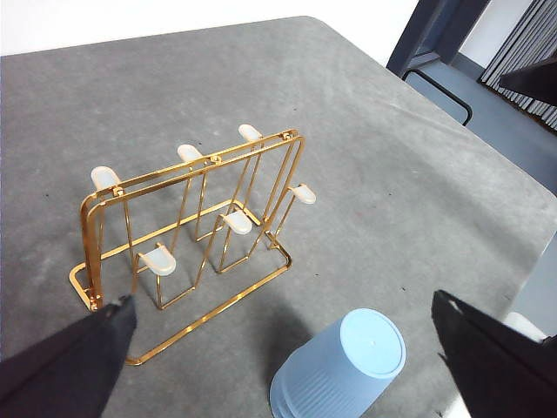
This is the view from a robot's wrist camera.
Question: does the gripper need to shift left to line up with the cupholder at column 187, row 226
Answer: Yes

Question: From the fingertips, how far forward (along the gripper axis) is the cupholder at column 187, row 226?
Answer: Roughly 0.371 m.

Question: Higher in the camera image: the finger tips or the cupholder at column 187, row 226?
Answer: The cupholder at column 187, row 226.

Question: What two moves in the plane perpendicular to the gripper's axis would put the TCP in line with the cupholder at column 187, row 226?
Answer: 0.128 m to the left, 0.131 m down.

